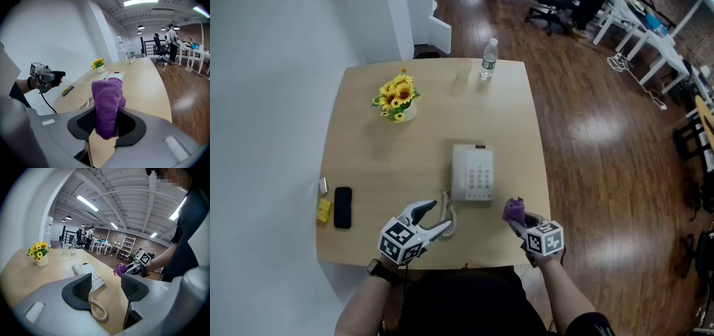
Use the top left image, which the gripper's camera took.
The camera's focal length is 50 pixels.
### What depth does the camera see the purple cloth at [107, 102] at?
0.086 m

### Estimate how far the purple cloth at [107, 102] lies from the spot at pixel [123, 84] in the physical scene.
0.282 m

### Farther one, the spot at pixel [64, 46] or the spot at pixel [84, 64]?
the spot at pixel [84, 64]

### Now find how far the spot at pixel [104, 57] is from the spot at pixel [151, 72].
1.174 m

### 0.2 m: is the spot at pixel [151, 72] farther than that from the camera?
yes

### Estimate the camera's range to the spot at pixel [63, 100].
0.457 m

### The spot at pixel [71, 53] — depth?
0.711 m

